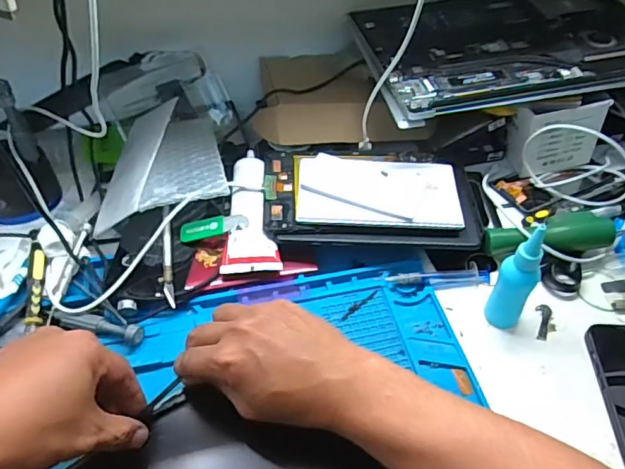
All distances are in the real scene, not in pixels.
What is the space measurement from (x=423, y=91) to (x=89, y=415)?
422 millimetres

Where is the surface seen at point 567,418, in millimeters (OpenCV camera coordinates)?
(220, 158, 409)

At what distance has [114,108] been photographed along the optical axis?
60.8 cm

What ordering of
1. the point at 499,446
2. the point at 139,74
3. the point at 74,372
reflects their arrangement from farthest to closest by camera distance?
the point at 139,74 > the point at 74,372 > the point at 499,446

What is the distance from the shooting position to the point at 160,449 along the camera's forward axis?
0.493m

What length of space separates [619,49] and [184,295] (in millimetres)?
564

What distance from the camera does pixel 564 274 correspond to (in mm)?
518

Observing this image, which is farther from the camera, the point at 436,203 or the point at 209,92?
the point at 209,92

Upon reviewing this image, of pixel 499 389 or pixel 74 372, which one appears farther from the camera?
pixel 499 389

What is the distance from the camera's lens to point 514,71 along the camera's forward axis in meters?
0.551

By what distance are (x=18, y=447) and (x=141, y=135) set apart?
1.184 ft

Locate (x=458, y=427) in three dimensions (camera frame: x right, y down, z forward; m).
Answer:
(0.090, 0.120, 0.300)

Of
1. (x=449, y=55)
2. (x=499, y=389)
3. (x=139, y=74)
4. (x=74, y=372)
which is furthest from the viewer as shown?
(x=139, y=74)

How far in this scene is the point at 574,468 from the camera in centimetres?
27.2

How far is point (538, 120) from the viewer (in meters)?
0.569

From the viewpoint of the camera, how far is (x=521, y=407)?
0.421 meters

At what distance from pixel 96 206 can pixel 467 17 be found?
477mm

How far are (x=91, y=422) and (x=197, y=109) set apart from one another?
43.5cm

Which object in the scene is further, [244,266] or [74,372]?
[244,266]

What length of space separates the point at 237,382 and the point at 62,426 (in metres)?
0.105

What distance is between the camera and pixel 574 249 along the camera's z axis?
528 mm

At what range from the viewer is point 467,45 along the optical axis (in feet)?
1.915

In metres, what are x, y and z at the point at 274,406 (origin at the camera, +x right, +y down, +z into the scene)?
(-0.026, 0.116, 0.338)
